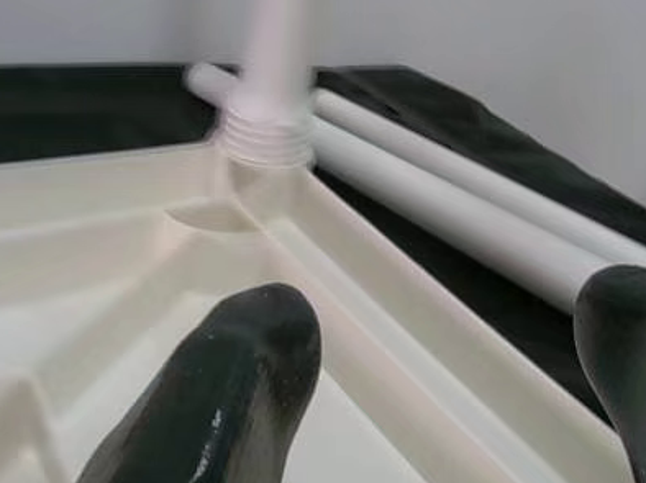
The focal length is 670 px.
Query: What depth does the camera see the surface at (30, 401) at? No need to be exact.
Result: 24 centimetres
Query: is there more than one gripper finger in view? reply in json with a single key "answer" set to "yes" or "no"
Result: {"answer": "yes"}
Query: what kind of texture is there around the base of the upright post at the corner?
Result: ridged rings
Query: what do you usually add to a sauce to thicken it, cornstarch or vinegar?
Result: cornstarch
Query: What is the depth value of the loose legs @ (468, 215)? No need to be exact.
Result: 38 centimetres
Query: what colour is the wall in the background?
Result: light grey
